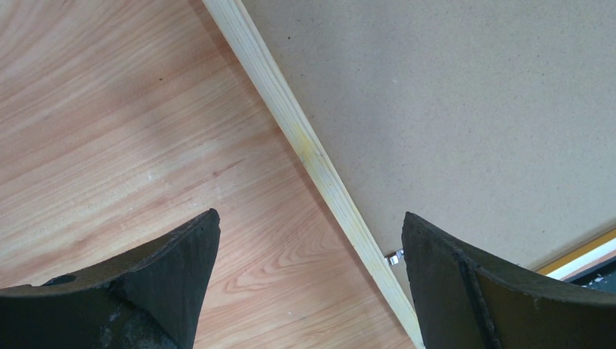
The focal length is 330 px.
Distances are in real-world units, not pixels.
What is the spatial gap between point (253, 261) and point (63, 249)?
115 millimetres

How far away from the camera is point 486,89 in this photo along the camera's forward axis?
207 mm

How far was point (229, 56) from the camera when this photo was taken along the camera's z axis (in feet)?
0.56

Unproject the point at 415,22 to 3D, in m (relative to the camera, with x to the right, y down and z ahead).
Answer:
(0.059, -0.084, 0.182)

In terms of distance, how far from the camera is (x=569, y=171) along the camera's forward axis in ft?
0.82

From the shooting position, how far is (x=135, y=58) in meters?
0.16

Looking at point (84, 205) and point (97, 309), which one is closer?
point (97, 309)

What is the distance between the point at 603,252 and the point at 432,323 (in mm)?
299

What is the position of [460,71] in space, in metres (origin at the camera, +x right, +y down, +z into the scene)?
(0.093, -0.063, 0.198)

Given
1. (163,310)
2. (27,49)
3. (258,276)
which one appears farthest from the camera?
(258,276)

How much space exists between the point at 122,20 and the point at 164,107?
0.141ft

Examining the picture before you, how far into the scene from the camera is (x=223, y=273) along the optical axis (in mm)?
229

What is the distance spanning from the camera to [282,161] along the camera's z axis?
0.662ft

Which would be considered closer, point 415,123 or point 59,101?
point 59,101

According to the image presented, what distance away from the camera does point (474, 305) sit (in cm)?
8.2

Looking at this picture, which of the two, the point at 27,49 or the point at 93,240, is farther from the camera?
the point at 93,240

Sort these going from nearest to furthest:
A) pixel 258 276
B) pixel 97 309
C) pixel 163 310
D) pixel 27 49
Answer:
pixel 97 309
pixel 163 310
pixel 27 49
pixel 258 276

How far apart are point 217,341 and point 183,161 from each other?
0.505ft

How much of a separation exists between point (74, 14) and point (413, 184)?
0.693 feet

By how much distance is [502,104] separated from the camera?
214mm

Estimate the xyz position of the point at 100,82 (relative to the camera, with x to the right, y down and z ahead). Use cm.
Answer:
(-10.4, -4.6, 16.5)

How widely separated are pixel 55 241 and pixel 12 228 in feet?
0.07

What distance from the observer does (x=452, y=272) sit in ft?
0.31
